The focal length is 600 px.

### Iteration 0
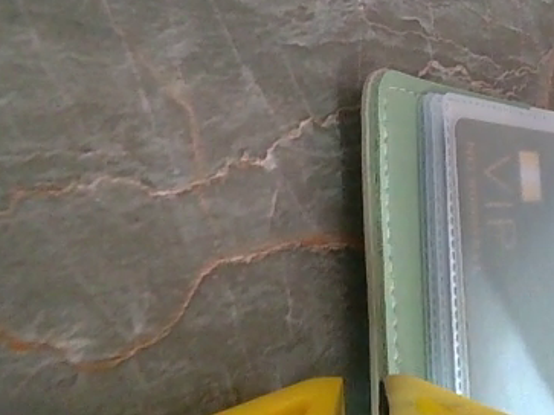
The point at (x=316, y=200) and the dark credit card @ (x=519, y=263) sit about 0.05 meters from each other.
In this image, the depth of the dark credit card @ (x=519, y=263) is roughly 0.12 meters.
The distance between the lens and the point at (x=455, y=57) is 0.13 meters.

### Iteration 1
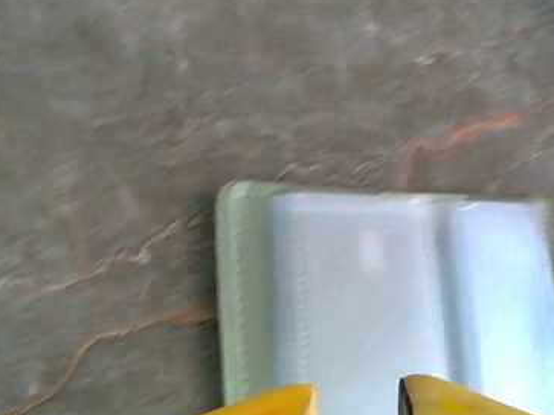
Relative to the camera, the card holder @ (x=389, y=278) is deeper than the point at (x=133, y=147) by 0.03 meters.
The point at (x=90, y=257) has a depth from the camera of 0.13 meters.
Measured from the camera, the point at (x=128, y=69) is 0.14 meters away.
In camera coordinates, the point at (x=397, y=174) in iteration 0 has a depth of 0.10 meters.
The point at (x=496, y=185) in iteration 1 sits 0.23 meters from the camera.
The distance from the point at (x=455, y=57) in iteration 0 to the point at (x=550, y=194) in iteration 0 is 0.04 meters.
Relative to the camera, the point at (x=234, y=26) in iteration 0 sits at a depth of 0.10 meters.
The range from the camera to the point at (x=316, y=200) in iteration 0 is 0.10 meters.
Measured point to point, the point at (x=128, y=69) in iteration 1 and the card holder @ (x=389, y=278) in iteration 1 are 0.09 meters apart.
